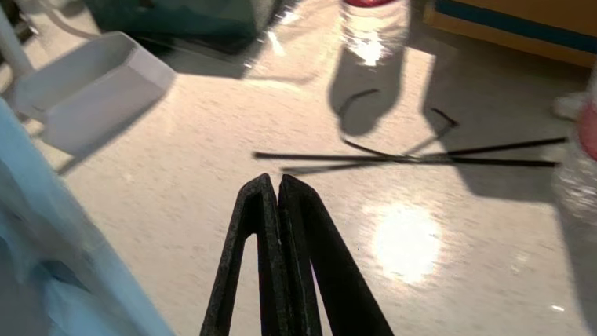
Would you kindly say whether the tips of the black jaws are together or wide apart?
Together, or nearly so
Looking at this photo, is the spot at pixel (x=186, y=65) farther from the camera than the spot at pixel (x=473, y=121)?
Yes
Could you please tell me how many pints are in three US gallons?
There are 24 US pints in three US gallons.
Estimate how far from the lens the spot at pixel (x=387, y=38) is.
Around 51.9 centimeters
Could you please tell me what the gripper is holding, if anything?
Nothing that can be seen
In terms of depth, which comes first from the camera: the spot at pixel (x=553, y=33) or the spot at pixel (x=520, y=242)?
The spot at pixel (x=520, y=242)
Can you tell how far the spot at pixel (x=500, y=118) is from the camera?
Around 46.1 centimeters
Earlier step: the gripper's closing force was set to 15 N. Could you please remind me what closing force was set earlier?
The closing force was set to 15 N.
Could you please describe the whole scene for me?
A black two-fingered gripper points towards a pale, speckled, shiny surface with some thin black strips or wires lying on it. Around the edges are a white tray, a dark green object, a brown box with a dark blue stripe, and clear containers with something red at the top. A light blue sheet-like material is at the lower left, and a bright light reflects off the surface.
